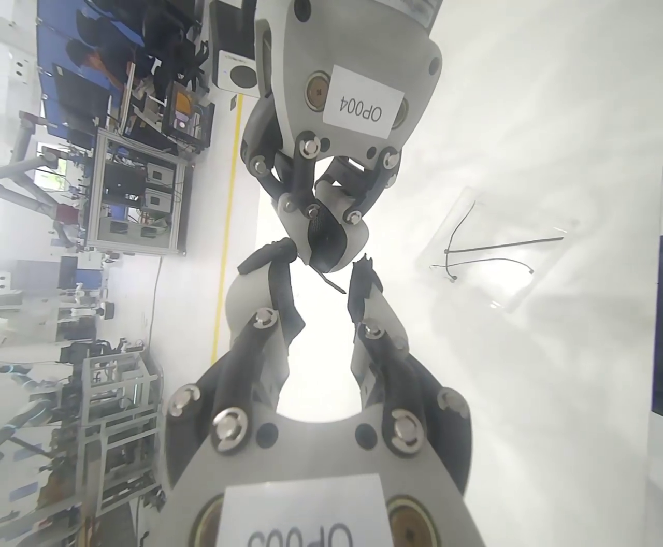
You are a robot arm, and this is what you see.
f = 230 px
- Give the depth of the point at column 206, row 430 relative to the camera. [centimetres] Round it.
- around 6 centimetres
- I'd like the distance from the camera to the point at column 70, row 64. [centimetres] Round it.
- around 235 centimetres
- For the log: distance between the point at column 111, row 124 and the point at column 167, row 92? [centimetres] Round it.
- around 66 centimetres
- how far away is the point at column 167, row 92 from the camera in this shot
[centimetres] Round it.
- around 249 centimetres
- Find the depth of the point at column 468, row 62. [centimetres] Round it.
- around 27 centimetres
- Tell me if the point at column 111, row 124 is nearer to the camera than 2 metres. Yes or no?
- no
